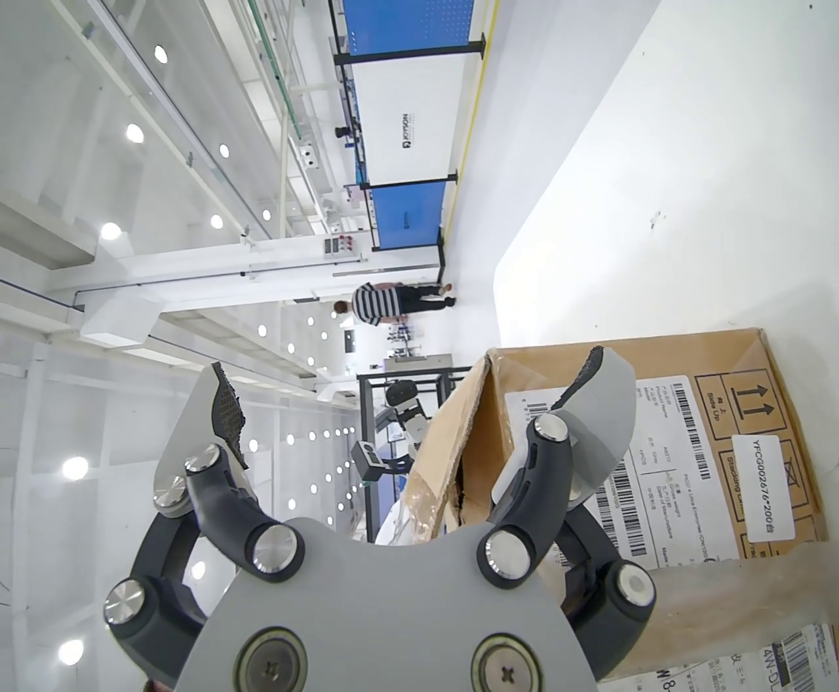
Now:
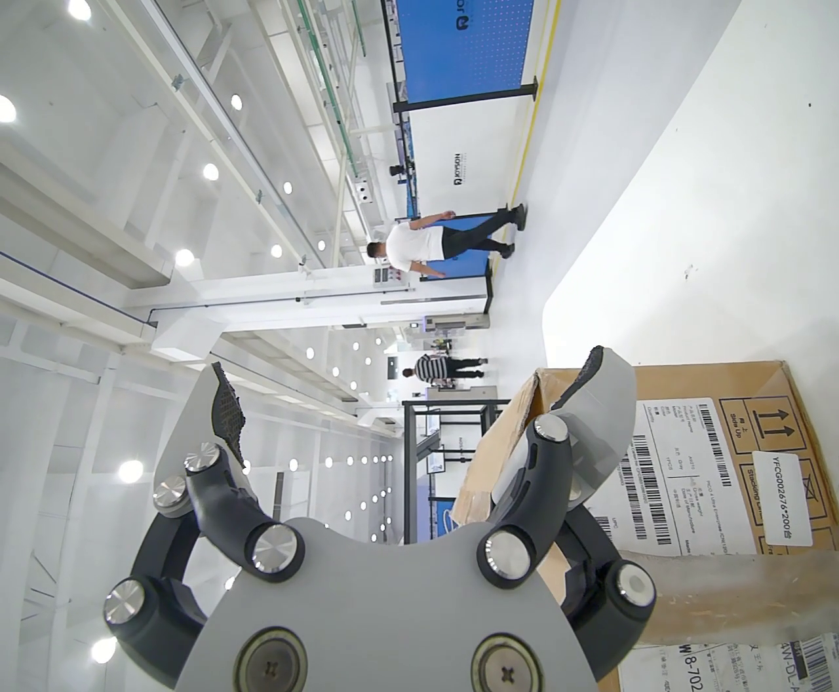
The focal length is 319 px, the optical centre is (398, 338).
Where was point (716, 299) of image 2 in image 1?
[682, 257]
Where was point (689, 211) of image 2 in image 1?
[654, 157]
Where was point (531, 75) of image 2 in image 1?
[478, 31]
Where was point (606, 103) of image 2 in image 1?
[558, 63]
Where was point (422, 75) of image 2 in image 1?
[367, 29]
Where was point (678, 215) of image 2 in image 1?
[640, 162]
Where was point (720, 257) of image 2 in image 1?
[687, 208]
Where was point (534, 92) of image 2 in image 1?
[482, 50]
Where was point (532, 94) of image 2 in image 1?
[480, 52]
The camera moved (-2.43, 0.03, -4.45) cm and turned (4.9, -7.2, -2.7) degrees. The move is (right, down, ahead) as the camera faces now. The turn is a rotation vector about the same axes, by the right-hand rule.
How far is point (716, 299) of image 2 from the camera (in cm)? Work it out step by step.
Match in image 1: (682, 257)
Lens distortion: too large to triangulate
Estimated depth: about 23.1 cm
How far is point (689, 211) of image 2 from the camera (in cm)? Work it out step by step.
Match in image 1: (654, 157)
Lens distortion: too large to triangulate
Estimated depth: about 25.0 cm
